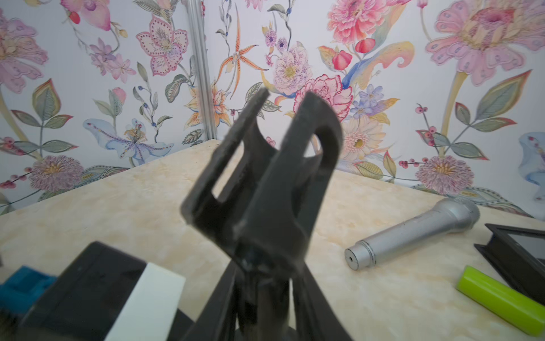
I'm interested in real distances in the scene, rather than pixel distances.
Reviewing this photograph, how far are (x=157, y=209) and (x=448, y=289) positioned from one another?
468 mm

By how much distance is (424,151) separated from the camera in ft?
1.405

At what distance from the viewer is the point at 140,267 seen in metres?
0.092

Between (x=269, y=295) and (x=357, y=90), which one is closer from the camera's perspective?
(x=269, y=295)

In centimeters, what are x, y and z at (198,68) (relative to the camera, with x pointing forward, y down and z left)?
(67.7, -31.5, 24.0)

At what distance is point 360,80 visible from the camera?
45.0cm

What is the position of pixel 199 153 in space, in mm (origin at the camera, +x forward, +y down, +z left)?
(620, -31, 218)

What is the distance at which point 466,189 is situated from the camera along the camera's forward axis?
16.30 inches

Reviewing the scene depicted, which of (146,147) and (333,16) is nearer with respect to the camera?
(333,16)

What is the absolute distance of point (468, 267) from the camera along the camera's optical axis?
226 mm

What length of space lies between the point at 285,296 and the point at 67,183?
24.91 inches

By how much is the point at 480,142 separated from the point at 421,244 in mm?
272

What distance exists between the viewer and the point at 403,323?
20.7 centimetres

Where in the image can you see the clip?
[265,182]

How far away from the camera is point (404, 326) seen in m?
0.204

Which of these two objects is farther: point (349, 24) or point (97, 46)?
point (97, 46)

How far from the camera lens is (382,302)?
0.226 metres

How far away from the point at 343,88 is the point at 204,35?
497 mm
